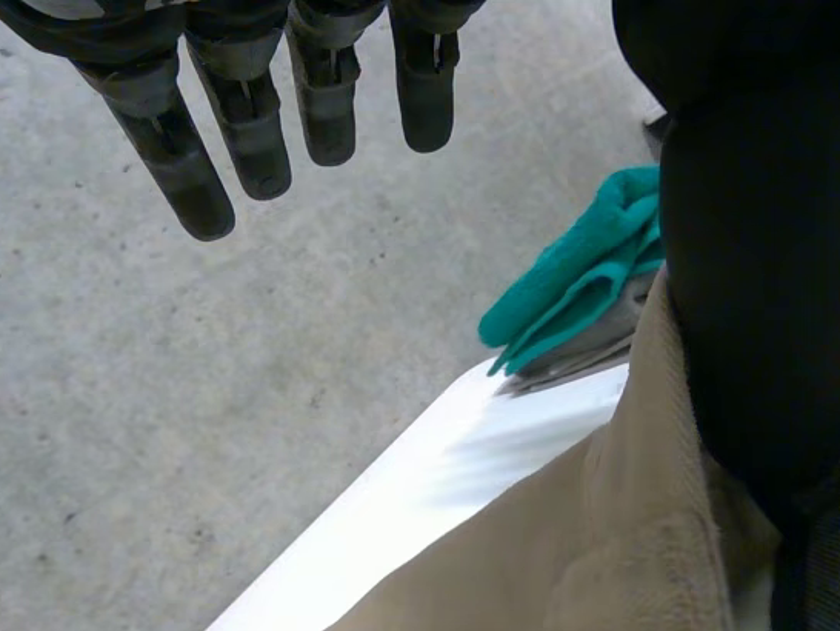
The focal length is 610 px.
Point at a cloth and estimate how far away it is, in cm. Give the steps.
Pixel: (579, 276)
Edges: (548, 246), (612, 304)
Apparent size = sqrt((612 - 548)**2 + (304 - 246)**2) = 86 px
True size ~ 6.9 cm
Depth = focal length * true size / apparent size = 610 * 6.9 / 86 = 48.9 cm
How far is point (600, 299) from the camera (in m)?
0.483
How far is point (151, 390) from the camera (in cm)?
62.8
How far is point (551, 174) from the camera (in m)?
1.208
